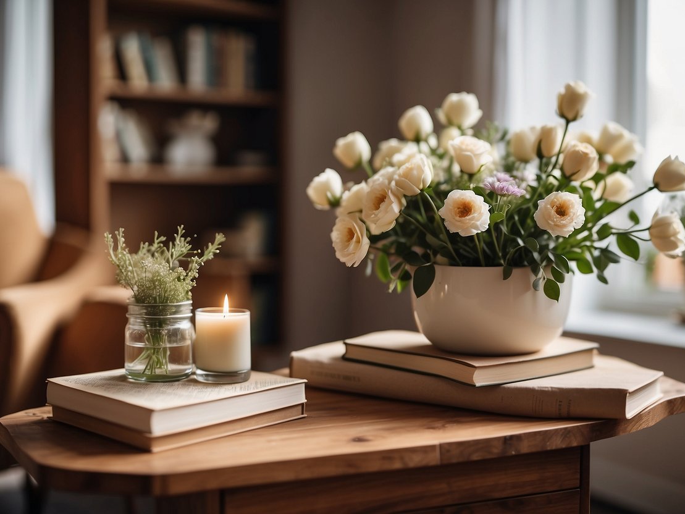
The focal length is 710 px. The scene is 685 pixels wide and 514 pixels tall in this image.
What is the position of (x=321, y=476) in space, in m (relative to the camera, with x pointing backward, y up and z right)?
(-0.76, -0.24, -0.02)

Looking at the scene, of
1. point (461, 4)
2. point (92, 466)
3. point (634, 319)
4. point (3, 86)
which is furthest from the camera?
point (3, 86)

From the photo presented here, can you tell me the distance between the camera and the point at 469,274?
0.99m

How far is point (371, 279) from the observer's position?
9.58ft

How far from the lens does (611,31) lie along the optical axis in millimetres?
2177

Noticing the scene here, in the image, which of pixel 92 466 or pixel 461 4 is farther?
pixel 461 4

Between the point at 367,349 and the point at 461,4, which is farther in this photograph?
the point at 461,4

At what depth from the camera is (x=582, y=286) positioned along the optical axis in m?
2.22

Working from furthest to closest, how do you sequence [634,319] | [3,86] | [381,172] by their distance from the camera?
[3,86], [634,319], [381,172]

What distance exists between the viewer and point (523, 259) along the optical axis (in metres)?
1.00

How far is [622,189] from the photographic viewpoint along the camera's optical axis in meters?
1.13

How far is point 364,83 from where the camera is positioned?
2.96m

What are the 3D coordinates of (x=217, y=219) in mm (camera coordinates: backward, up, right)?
(-3063, 164, -542)

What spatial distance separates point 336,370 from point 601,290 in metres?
1.43

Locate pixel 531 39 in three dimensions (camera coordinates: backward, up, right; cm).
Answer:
(-219, 67, 58)

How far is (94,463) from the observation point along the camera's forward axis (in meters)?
0.73

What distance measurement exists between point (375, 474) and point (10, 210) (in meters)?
1.83

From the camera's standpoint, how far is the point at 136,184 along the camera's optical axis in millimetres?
2898

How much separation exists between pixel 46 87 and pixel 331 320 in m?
1.78

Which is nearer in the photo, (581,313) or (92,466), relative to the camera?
(92,466)

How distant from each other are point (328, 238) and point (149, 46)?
1012 millimetres

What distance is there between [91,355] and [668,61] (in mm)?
1804

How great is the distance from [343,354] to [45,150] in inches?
107
